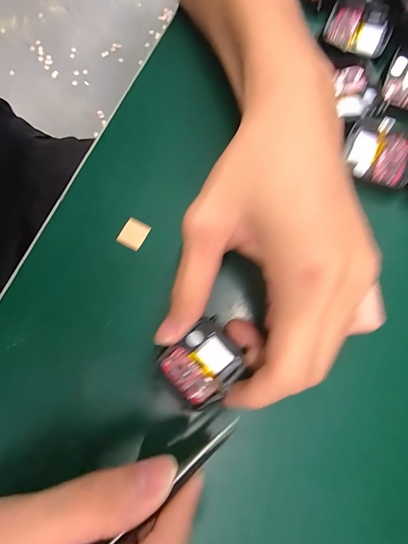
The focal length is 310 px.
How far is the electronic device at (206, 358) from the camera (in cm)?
17.0
